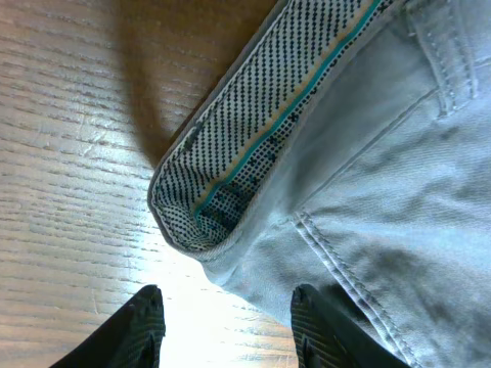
Q: To point the jaws dead-on at the grey cloth at x=397, y=216, how much should they move horizontally and vertically in the gripper's frame? Write numbers in words.
A: Three inches to the right; zero inches up
